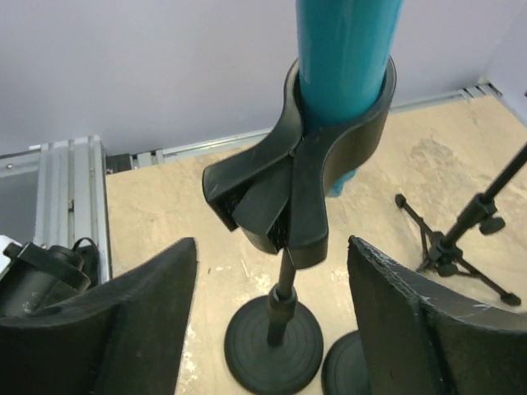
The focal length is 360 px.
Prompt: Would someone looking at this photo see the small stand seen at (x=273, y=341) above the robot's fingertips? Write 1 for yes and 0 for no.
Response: 0.

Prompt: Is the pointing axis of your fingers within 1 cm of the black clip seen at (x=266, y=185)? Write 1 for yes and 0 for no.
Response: 0

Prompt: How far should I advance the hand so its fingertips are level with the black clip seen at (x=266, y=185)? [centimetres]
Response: I'd say 2.3 cm.

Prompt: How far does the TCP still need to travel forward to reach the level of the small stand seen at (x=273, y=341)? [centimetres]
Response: About 7.0 cm.

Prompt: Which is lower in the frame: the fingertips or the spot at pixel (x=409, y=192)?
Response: In the frame, the fingertips appear lower than the spot at pixel (x=409, y=192).

